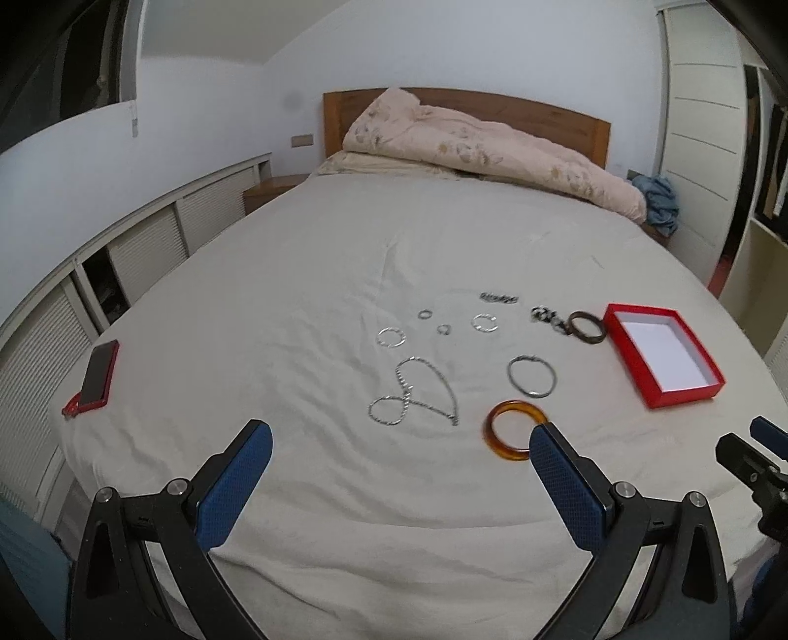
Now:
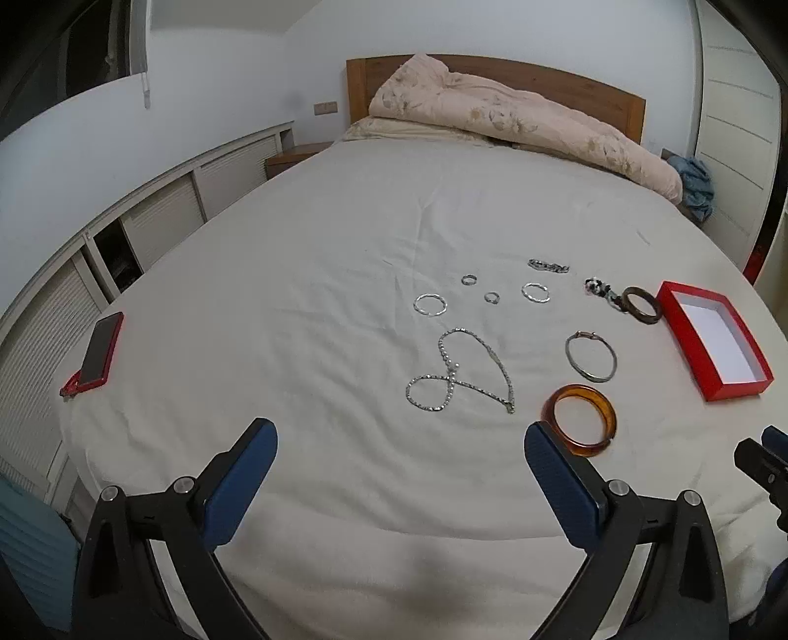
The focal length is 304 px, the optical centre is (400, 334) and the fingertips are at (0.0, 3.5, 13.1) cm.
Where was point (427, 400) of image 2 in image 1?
[386, 416]
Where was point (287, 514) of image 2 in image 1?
[273, 510]
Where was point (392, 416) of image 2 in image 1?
[357, 429]
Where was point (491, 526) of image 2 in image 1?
[442, 515]
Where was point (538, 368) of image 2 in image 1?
[481, 387]
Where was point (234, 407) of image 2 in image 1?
[222, 420]
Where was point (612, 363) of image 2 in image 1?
[551, 381]
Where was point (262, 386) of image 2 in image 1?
[248, 406]
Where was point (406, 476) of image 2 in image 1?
[370, 476]
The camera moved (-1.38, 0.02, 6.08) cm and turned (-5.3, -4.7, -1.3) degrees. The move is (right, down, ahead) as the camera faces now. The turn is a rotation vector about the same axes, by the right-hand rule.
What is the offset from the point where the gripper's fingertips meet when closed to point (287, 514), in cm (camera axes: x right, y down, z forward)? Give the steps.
Same point in image 1: (273, 510)
Lens distortion: too large to triangulate
Depth by eye ≈ 18.1 cm
Right of the camera ≈ -8.1 cm
Down from the camera ≈ 13.0 cm
From the fingertips = (right, down, depth) − fingertips = (-8.1, 13.0, 18.1) − (0.0, 3.5, 13.1) = (-8.1, 9.5, 5.0) cm
Would closing now pinch that exact spot? no
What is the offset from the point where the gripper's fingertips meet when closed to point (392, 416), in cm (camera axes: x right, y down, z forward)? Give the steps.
Same point in image 1: (357, 429)
Lens distortion: too large to triangulate
Depth by eye ≈ 24.1 cm
Right of the camera ≈ -0.6 cm
Down from the camera ≈ 6.7 cm
From the fingertips = (right, down, depth) − fingertips = (-0.6, 6.7, 24.1) − (0.0, 3.5, 13.1) = (-0.6, 3.2, 11.0) cm
Would closing now pinch that exact spot? no
